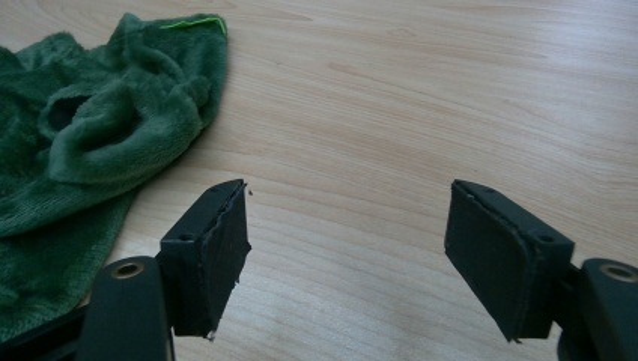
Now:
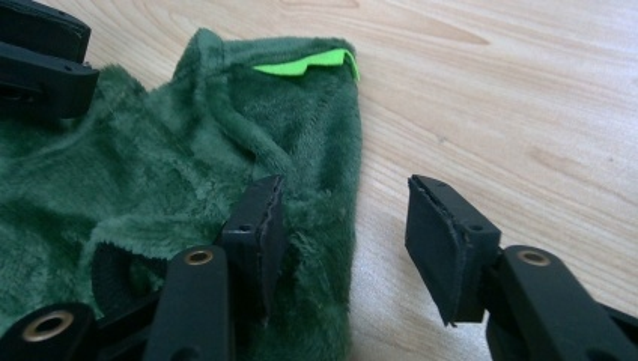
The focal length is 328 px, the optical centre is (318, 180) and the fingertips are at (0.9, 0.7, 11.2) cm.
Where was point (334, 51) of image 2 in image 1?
[210, 18]
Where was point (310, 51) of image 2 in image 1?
[195, 19]
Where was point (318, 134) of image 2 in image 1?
[197, 56]
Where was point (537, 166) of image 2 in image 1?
[331, 70]
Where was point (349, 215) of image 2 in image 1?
[214, 93]
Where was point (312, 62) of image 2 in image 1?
[194, 21]
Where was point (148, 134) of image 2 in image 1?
[88, 67]
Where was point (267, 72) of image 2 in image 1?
[166, 27]
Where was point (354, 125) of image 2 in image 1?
[220, 53]
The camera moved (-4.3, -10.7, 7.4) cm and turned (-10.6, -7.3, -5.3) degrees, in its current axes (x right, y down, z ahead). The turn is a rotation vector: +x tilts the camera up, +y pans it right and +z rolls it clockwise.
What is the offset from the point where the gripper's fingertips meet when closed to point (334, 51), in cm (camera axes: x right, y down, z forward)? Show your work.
Match in image 1: (210, 18)
Lens distortion: small
Without the rotation = (210, 18) rotated by (10.6, 7.3, 5.3) degrees = (264, -68)
Shift in y = -68 − 51 = -119 px
Pixels from centre = -68 − 180 = -248 px
Depth = (focal length × move down − pixels from centre × move ahead) / shift = (328 × (-10.7) − (-248) × 7.4) / (-119) = (-3509.6 − (-1835.2)) / (-119) = -1674.4 / (-119) = 14.1 cm
Right of the camera = (x − centre x) × depth / focal length = (334 − 318) × 14.1 / 328 = 0.7 cm
Down from the camera = (y − centre y) × depth / focal length = (51 − 180) × 14.1 / 328 = -5.5 cm
From the fingertips = (right, down, depth) − fingertips = (0.7, -5.5, 14.1) − (0.9, 0.7, 11.2) = (-0.2, -6.2, 2.9) cm
Would the fingertips close on that exact spot? no
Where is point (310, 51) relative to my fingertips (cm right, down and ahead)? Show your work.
Match in image 1: (195, 19)
Lens distortion: small
Without the rotation = (195, 19) rotated by (10.6, 7.3, 5.3) degrees = (248, -67)
Shift in y = -67 − 51 = -118 px
Pixels from centre = -67 − 180 = -247 px
Depth = (focal length × move down − pixels from centre × move ahead) / shift = (328 × (-10.7) − (-247) × 7.4) / (-118) = (-3509.6 − (-1827.8)) / (-118) = -1681.8 / (-118) = 14.3 cm
Right of the camera = (x − centre x) × depth / focal length = (310 − 318) × 14.3 / 328 = -0.3 cm
Down from the camera = (y − centre y) × depth / focal length = (51 − 180) × 14.3 / 328 = -5.6 cm
From the fingertips = (right, down, depth) − fingertips = (-0.3, -5.6, 14.3) − (0.9, 0.7, 11.2) = (-1.2, -6.3, 3.1) cm
Would the fingertips close on that exact spot? no
